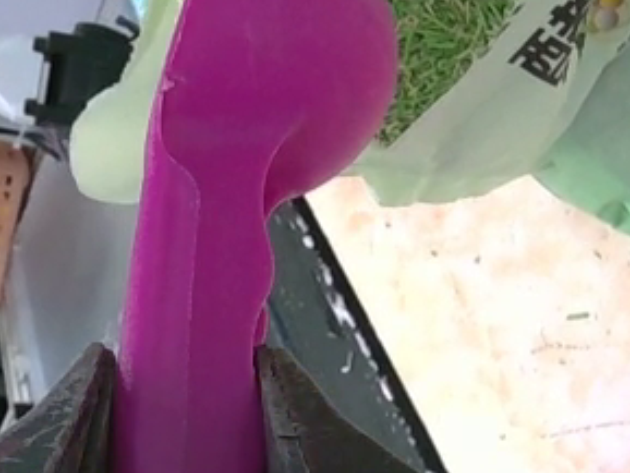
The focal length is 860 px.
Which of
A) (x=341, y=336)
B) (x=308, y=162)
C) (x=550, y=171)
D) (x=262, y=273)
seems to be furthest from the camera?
(x=341, y=336)

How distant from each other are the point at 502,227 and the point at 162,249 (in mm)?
336

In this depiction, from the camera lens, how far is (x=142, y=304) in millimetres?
128

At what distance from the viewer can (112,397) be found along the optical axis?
4.70 inches

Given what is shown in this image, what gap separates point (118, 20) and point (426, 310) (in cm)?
56.8

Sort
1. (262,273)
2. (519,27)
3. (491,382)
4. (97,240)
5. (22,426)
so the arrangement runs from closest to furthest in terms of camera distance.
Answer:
(22,426)
(262,273)
(519,27)
(491,382)
(97,240)

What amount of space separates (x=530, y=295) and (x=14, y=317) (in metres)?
0.845

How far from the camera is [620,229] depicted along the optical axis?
0.371 meters

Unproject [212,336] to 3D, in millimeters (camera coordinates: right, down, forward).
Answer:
(-15, 15, 126)

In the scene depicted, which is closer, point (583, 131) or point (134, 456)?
point (134, 456)

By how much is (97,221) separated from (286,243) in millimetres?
366

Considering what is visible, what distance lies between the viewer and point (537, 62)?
0.219m

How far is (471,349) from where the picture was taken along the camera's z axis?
45.4 cm

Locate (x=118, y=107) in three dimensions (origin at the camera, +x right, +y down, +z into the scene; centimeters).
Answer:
(-5.3, -3.5, 22.9)

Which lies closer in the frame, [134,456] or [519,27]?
[134,456]

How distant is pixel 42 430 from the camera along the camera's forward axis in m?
0.099

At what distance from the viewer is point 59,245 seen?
3.239ft

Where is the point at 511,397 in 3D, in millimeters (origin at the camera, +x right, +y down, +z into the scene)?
(95, 79, 431)

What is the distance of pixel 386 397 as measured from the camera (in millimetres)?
501

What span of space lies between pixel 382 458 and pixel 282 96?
2.98 inches

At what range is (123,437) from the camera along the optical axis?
115 millimetres

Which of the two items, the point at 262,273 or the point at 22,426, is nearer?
the point at 22,426

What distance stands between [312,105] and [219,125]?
0.058ft
